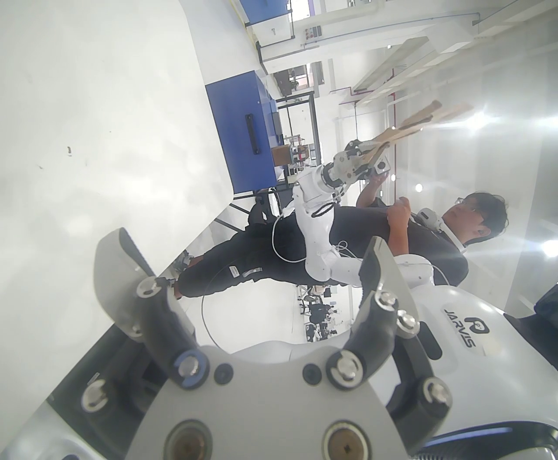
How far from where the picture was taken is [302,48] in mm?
5055

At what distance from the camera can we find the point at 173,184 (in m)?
0.422

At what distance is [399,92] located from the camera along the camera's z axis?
19.991 ft

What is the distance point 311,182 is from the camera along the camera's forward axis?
1.815ft

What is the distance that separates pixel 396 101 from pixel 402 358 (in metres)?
8.197

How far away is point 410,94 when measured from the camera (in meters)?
5.693

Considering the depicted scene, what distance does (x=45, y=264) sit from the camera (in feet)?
0.631

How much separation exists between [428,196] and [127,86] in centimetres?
696.9

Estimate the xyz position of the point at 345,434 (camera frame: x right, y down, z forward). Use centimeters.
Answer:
(1.7, 4.7, 4.5)

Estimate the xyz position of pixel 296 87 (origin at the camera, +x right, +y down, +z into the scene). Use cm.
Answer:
(81.7, -453.6, 650.3)

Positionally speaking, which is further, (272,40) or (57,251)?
(272,40)

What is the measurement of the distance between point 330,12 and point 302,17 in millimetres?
678

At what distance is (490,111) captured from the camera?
12.549ft

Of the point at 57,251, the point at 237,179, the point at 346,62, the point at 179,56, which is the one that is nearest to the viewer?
the point at 57,251

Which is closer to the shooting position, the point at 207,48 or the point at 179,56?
the point at 179,56

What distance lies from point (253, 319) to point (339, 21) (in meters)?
6.636

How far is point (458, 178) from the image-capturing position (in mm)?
4728
